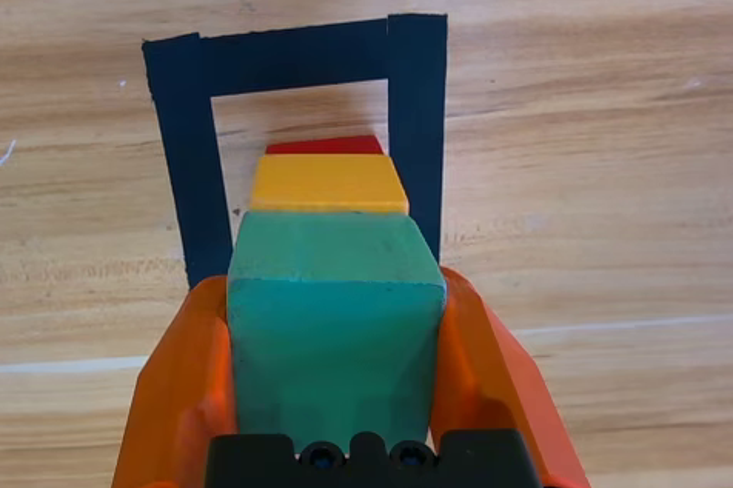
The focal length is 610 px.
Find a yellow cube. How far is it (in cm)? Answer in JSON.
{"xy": [324, 183], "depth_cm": 15.6}
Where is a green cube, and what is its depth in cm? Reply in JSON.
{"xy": [334, 325], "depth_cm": 11.9}
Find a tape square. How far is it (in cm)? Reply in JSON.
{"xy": [184, 163], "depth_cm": 22.5}
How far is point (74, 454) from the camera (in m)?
0.295
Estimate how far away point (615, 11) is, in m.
0.198
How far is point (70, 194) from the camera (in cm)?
23.1
